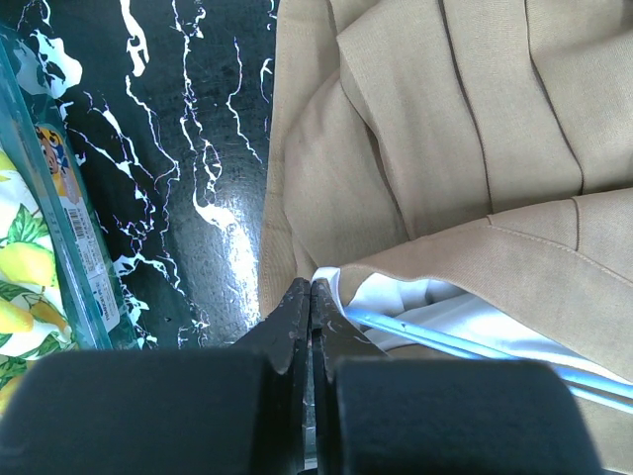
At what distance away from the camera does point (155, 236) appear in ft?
0.886

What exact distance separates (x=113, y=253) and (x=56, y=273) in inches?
3.65

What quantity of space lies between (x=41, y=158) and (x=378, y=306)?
6.92 inches

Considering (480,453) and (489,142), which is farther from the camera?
(489,142)

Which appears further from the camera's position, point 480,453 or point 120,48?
point 120,48

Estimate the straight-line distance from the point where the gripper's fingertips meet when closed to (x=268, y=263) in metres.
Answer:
0.112

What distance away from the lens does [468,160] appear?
0.214 metres

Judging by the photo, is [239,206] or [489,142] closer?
[489,142]

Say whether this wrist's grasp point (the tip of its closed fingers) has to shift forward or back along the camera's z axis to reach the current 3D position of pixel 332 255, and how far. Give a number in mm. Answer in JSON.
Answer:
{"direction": "forward", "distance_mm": 79}

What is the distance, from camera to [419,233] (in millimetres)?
218

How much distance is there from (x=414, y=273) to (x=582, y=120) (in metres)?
0.137

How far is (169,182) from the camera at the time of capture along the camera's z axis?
26.4 centimetres

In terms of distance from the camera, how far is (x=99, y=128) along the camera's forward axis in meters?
0.257

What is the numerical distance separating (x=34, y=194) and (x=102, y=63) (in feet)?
0.390

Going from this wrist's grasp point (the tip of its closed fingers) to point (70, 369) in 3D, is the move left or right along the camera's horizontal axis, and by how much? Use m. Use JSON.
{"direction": "left", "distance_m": 0.019}

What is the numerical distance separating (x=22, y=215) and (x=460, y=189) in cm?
21.7

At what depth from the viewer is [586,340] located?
6.48 inches

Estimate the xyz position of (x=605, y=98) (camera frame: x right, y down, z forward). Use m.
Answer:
(0.148, -0.073, 0.196)

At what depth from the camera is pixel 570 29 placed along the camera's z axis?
19.8cm

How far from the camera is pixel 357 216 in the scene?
0.225 meters

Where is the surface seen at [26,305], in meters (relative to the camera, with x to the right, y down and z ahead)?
(-0.133, 0.029, 0.173)

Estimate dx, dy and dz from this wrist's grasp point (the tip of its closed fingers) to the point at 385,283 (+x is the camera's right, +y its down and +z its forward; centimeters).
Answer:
(3.3, 0.0, 3.0)

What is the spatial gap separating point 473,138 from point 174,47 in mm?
195

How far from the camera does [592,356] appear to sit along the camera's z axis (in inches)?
6.52

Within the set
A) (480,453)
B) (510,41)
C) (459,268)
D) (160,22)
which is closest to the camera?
(480,453)

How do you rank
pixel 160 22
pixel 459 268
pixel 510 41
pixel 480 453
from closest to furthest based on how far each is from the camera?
pixel 480 453 < pixel 459 268 < pixel 510 41 < pixel 160 22

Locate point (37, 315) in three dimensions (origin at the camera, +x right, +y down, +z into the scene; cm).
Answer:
(-13.0, 3.4, 17.6)
